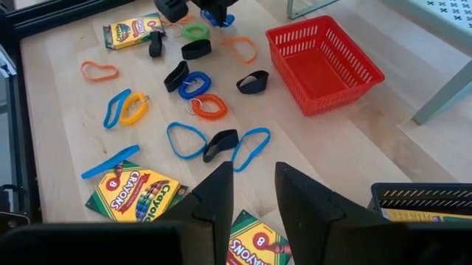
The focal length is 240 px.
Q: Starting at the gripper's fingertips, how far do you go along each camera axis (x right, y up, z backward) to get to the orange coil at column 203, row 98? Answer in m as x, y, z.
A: (-0.059, 0.071, -0.269)
